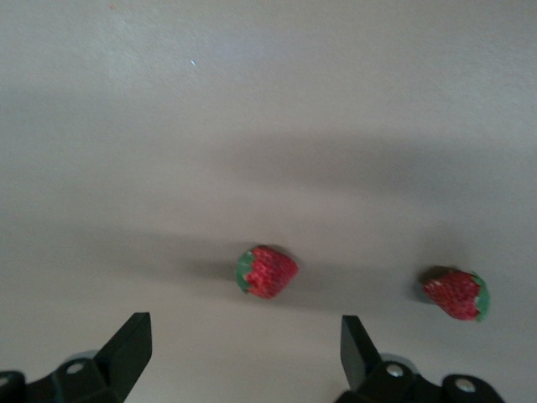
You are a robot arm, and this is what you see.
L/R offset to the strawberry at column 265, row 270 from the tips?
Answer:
8 mm to the right
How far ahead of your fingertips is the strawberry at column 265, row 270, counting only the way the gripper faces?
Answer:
Approx. 41 mm
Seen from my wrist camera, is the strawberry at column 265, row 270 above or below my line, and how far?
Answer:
13 mm up
